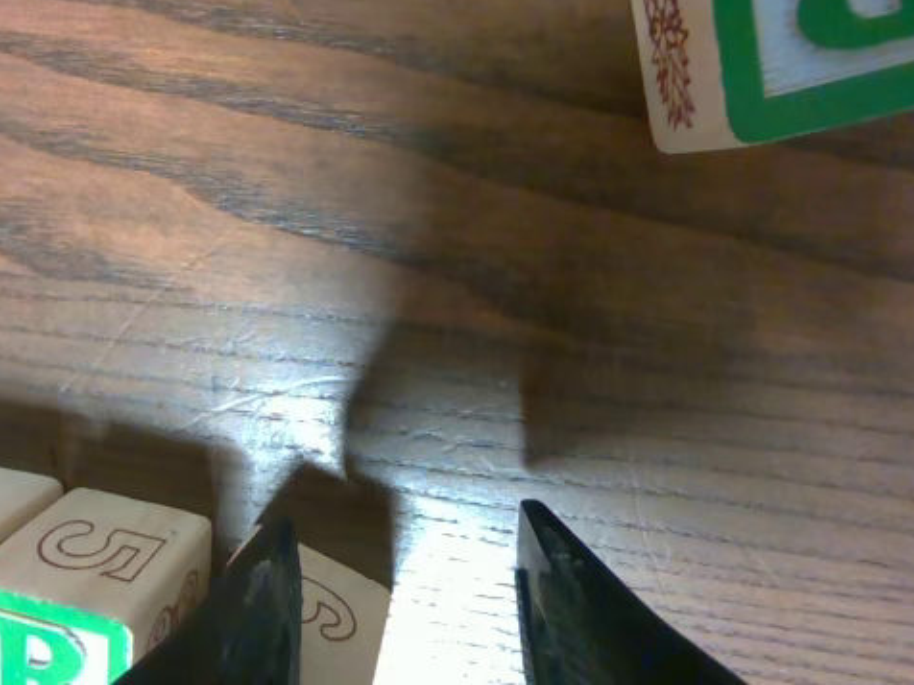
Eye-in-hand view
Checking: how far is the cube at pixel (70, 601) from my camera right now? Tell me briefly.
Close to 9.2 cm.
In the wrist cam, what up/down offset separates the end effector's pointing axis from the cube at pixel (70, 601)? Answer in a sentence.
Jog 0.3 cm down.
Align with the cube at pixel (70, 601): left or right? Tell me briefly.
My answer: left.
